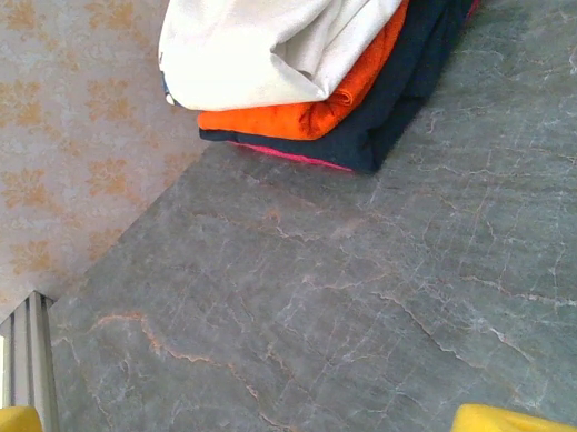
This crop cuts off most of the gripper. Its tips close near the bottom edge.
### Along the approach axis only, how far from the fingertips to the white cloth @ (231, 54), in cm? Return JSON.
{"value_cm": 24.6}

